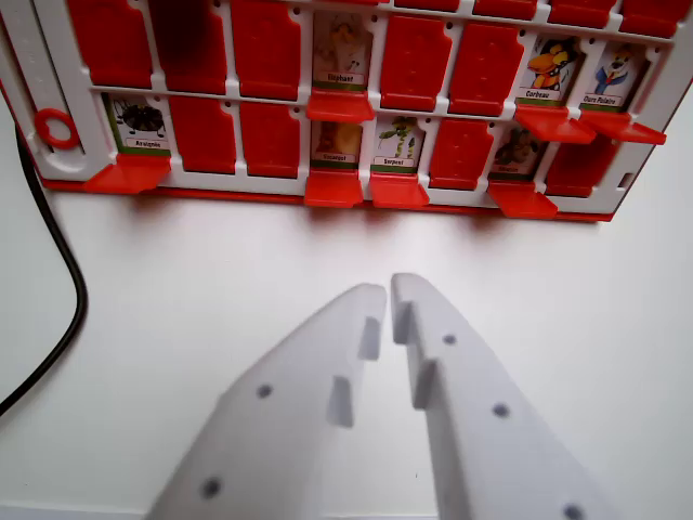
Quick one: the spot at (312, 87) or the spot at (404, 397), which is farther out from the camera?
the spot at (404, 397)
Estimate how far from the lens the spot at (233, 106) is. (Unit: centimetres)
roughly 17.4 cm
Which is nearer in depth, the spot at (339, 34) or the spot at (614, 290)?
the spot at (339, 34)
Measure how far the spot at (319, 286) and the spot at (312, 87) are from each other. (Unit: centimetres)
roughly 10.1 cm
